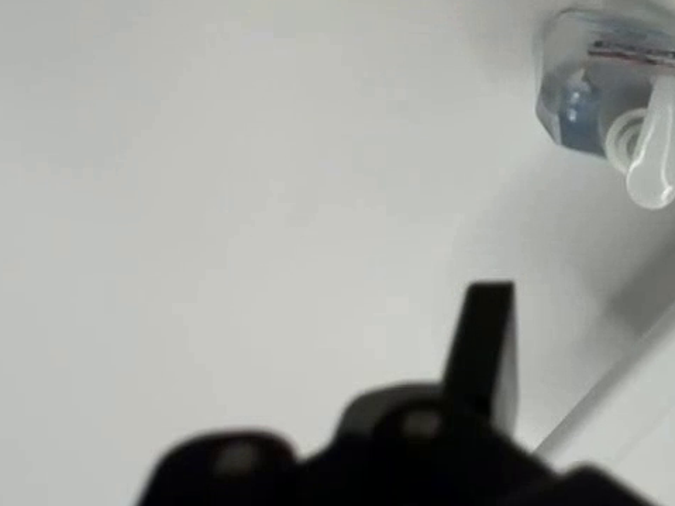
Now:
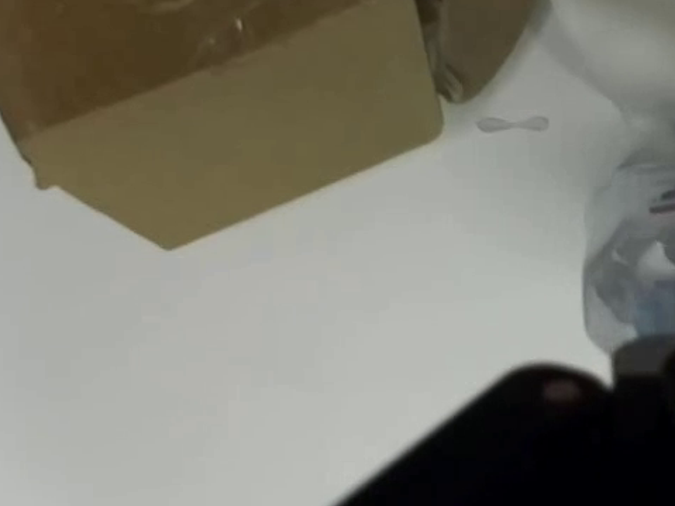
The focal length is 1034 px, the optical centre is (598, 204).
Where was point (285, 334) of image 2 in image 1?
[312, 66]
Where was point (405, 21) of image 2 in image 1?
out of view
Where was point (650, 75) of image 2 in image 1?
out of view
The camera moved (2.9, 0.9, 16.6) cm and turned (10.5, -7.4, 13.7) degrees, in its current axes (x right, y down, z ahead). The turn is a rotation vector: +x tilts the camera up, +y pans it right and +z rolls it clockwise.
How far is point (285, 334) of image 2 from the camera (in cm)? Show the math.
Match in image 1: (312, 66)
Lens distortion: small
Corrected for the turn = (312, 66) rotated by (-10.5, 7.4, -13.7) degrees = (450, 310)
Parallax in x = 450 − 285 = 165 px
Pixels from centre = 450 − 598 = -148 px
Depth = (focal length × move right − pixels from centre × move ahead) ÷ parallax = (1034 × 2.9 − (-148) × 16.6) ÷ 165 = (2998.6 − (-2456.8)) ÷ 165 = 5455.4 ÷ 165 = 33.1 cm
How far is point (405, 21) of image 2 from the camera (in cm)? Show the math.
Match in image 1: out of view, so can't triangulate
Estimated depth ≈ 25.8 cm
